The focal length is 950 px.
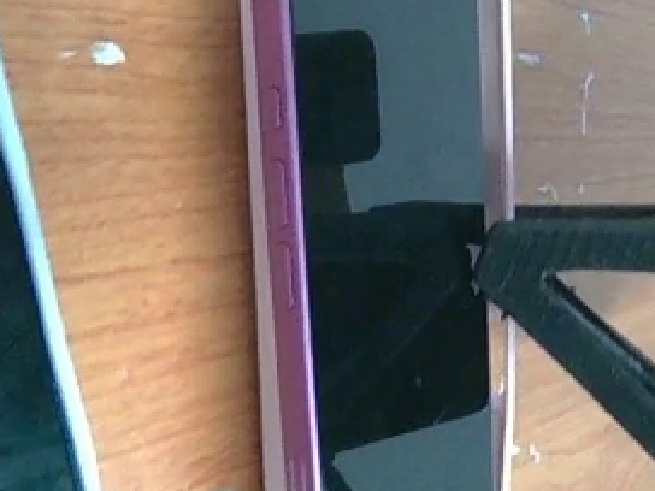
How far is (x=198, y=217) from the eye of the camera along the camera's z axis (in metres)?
0.17

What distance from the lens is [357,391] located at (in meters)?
0.18

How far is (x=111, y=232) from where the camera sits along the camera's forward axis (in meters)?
0.15

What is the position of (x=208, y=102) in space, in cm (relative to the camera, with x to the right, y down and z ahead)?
(-2.1, -2.6, 17.0)

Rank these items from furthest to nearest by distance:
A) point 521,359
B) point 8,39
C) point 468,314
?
point 521,359 > point 468,314 > point 8,39

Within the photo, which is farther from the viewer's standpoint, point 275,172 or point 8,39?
point 275,172

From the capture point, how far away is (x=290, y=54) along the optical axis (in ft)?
0.54

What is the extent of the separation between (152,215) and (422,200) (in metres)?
0.06

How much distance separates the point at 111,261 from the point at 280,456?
0.167 ft

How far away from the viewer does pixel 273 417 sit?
177 millimetres

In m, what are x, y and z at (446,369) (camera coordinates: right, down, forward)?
(0.026, 0.027, 0.207)

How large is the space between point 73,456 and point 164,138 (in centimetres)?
5.7

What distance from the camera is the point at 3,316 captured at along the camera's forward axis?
0.13m

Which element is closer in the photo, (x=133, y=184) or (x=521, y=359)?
(x=133, y=184)

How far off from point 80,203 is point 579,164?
0.17 meters

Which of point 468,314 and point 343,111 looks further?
point 468,314

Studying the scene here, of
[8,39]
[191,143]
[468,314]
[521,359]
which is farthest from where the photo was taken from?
[521,359]

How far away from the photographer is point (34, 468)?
13.2 cm

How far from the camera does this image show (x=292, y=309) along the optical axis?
171 mm

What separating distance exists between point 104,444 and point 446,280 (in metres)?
0.08

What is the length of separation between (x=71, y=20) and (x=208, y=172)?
0.04 metres

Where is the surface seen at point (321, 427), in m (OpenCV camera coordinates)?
(-0.001, 0.034, 0.176)

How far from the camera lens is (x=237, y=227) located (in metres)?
0.18
